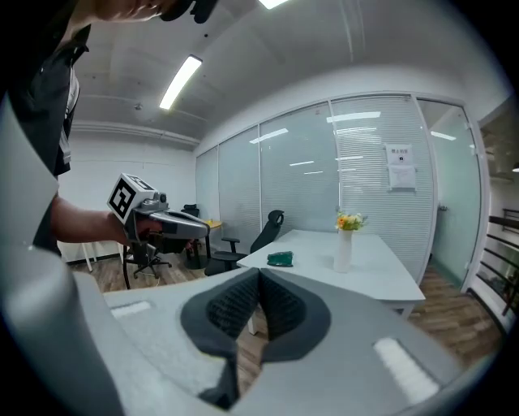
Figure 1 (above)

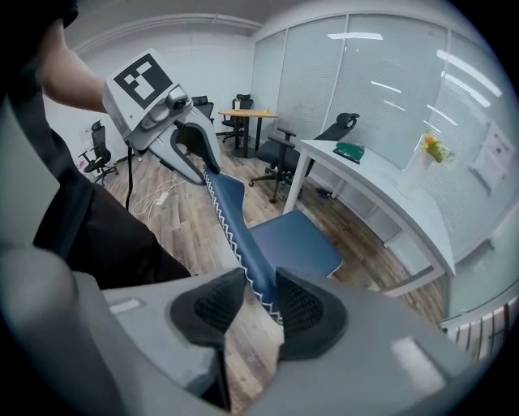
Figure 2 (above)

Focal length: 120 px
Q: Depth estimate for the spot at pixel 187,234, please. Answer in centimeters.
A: about 97 centimeters
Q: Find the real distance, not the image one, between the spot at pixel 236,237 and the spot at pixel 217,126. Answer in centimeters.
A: about 345 centimeters
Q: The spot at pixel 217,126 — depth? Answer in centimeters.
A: about 264 centimeters
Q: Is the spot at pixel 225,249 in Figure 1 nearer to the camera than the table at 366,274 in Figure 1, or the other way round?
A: the table at 366,274 in Figure 1
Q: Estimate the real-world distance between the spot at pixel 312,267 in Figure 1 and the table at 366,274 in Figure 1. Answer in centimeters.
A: about 31 centimeters
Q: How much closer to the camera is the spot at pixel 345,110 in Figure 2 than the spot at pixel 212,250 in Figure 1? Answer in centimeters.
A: 172 centimeters
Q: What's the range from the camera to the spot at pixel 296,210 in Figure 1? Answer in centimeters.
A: about 157 centimeters
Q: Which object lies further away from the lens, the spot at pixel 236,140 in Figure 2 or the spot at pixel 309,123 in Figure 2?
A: the spot at pixel 236,140 in Figure 2
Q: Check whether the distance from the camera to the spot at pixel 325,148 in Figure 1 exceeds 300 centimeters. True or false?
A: false
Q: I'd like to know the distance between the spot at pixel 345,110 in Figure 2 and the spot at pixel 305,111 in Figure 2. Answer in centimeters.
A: about 64 centimeters
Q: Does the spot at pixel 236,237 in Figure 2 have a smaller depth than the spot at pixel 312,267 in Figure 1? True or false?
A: true
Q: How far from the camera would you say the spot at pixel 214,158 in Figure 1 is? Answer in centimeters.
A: about 252 centimeters
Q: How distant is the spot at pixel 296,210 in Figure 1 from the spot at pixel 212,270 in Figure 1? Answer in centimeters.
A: about 121 centimeters
